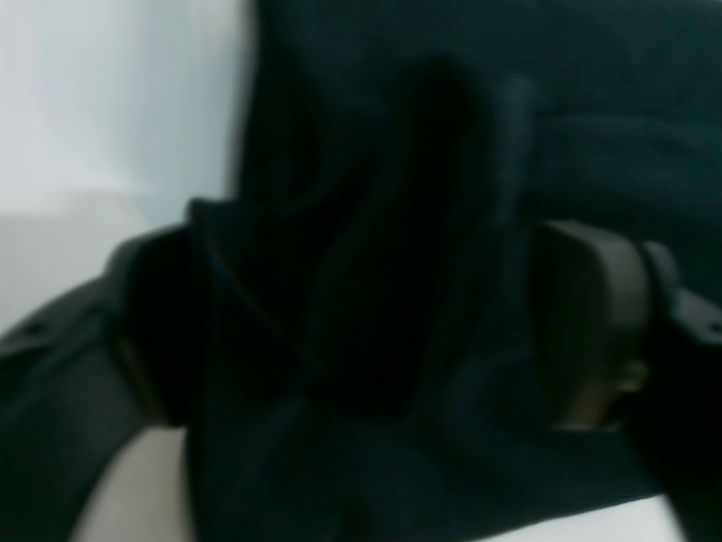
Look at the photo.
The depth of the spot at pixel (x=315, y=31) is 10.9 cm.
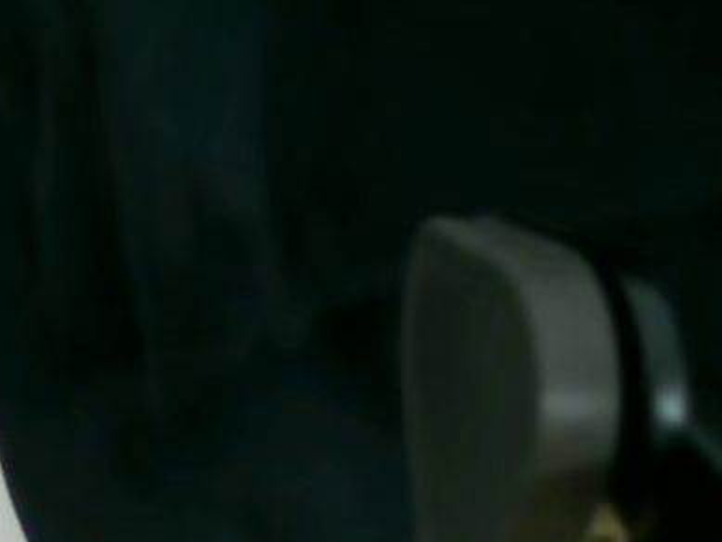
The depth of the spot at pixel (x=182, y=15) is 14.9 cm.
